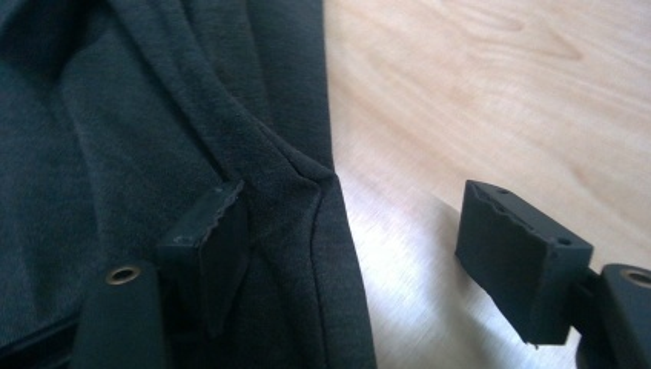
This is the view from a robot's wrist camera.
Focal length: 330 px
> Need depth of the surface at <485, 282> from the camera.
Approx. 7.9 centimetres
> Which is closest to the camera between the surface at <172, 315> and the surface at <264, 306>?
The surface at <172, 315>
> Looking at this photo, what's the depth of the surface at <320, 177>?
Approx. 9.7 centimetres
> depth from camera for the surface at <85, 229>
Approx. 9.7 centimetres
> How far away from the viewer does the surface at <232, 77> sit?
Approx. 11.7 centimetres
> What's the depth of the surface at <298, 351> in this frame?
Approx. 8.3 centimetres
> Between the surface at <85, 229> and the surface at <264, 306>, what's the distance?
Approx. 5.8 centimetres
